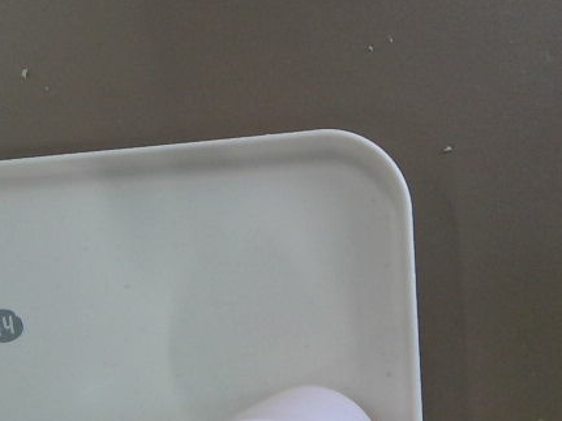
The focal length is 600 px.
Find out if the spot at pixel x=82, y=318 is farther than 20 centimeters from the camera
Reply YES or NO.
YES
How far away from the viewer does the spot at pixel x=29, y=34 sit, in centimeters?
30.2 centimeters
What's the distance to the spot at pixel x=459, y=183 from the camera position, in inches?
9.4 inches
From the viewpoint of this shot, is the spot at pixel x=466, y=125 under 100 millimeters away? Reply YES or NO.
NO
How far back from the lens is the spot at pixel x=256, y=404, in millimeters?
257 millimeters
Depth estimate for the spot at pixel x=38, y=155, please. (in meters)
0.297 meters
